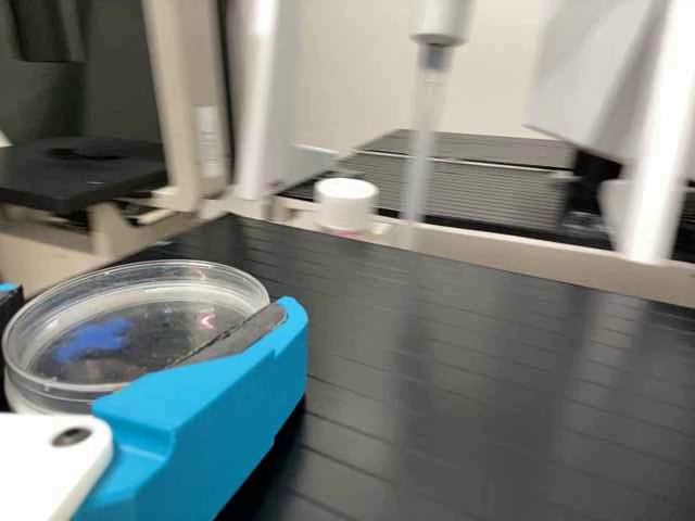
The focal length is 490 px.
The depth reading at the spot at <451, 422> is 17.5 cm.
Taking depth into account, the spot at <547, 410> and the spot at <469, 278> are 11.5 cm apart.
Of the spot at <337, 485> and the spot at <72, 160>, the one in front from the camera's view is the spot at <337, 485>.
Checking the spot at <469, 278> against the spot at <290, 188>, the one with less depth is the spot at <469, 278>.
